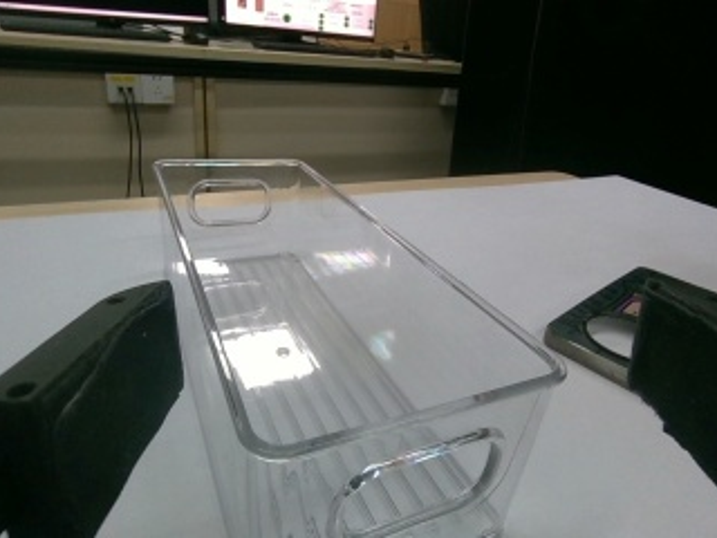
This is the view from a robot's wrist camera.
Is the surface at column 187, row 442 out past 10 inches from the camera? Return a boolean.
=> false
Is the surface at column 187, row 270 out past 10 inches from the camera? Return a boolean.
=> false
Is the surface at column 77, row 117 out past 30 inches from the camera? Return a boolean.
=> true
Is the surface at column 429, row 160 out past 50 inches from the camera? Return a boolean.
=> true
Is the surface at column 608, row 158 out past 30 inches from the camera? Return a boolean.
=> true
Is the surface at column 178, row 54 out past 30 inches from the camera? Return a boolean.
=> true
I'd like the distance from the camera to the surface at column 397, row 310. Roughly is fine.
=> 9 inches
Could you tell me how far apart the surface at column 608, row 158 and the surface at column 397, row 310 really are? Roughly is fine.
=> 57 inches
